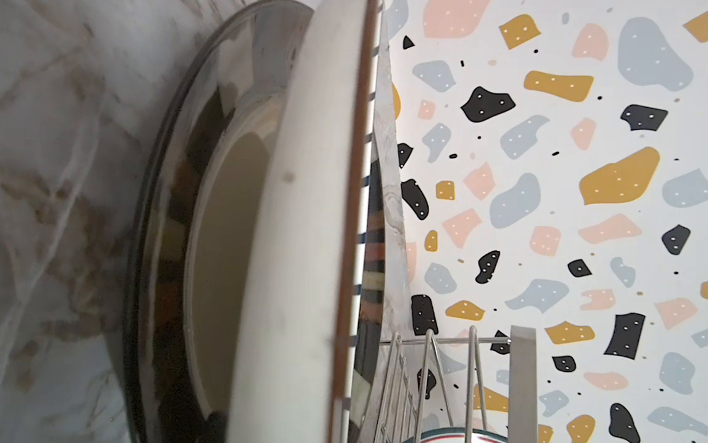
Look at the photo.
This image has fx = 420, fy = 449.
In terms of distance from the camera, does pixel <57, 399> exceed pixel <483, 210>?
[A] No
[B] Yes
A
So how far away from us is pixel <11, 296> in this picture?
[A] 6.3 inches
[B] 1.8 inches
[C] 3.4 inches
C
Report the depth value at pixel <644, 64>.
[A] 9.7 inches
[B] 15.8 inches
B
